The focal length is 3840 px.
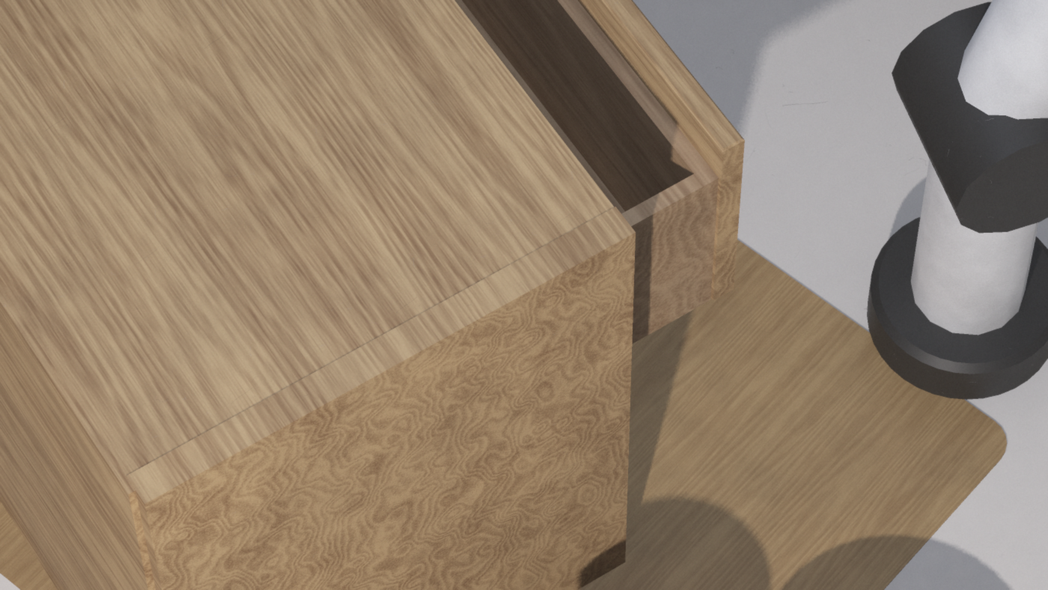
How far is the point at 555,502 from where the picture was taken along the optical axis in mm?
1859

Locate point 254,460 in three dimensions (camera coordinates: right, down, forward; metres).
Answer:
(-0.116, 0.071, 1.649)

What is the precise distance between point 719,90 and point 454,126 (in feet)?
1.38

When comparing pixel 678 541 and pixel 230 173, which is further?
pixel 678 541

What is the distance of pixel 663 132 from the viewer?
176.9 cm

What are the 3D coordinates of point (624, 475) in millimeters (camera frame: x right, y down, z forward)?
(49, 89, 1882)

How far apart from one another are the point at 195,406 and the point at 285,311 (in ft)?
0.20

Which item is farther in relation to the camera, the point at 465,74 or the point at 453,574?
the point at 453,574

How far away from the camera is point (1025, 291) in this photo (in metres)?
2.00

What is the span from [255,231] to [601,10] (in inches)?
8.19

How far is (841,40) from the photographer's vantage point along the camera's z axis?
2.13 meters

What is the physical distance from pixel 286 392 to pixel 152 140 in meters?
0.14

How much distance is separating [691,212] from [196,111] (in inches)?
9.14

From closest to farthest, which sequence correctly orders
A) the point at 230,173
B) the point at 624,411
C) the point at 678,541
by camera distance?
the point at 230,173, the point at 624,411, the point at 678,541

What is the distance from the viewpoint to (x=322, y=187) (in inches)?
67.08

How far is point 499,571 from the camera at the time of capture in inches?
74.18

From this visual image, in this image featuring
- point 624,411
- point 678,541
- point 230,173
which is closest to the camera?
point 230,173

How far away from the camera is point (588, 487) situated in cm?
186.8

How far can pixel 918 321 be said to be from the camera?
2.00m

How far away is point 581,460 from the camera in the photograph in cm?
183.9

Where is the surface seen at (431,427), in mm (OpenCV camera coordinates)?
(-41, 60, 1722)

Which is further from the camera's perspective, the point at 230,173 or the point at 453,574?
the point at 453,574

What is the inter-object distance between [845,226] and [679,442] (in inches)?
6.35
